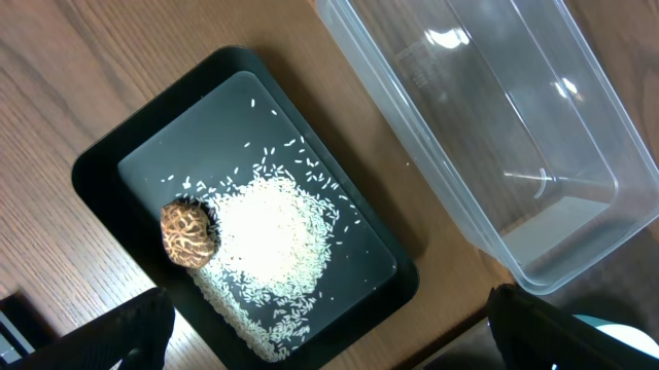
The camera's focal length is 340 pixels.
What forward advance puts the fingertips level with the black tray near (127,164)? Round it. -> 0.22 meters in the pointing direction.
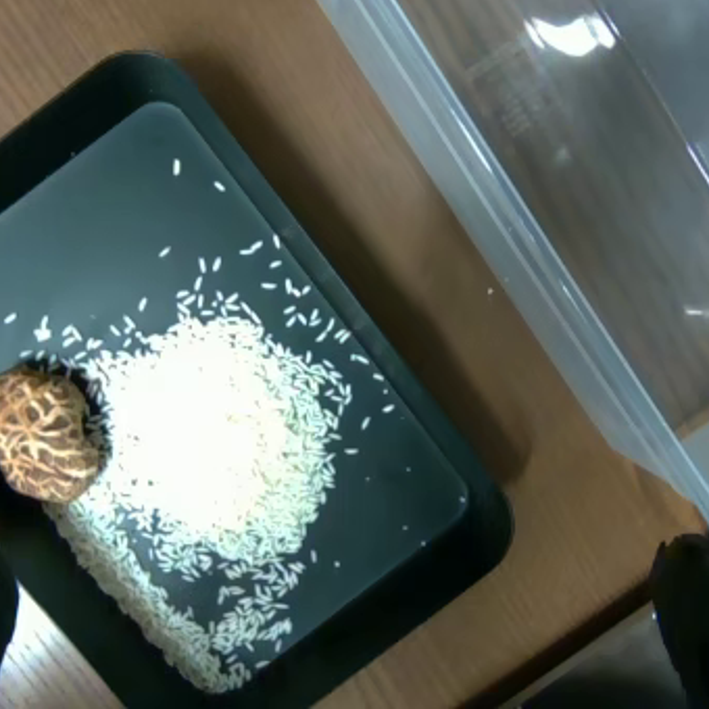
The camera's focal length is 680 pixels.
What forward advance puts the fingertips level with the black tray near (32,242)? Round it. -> 0.23 meters in the pointing direction.
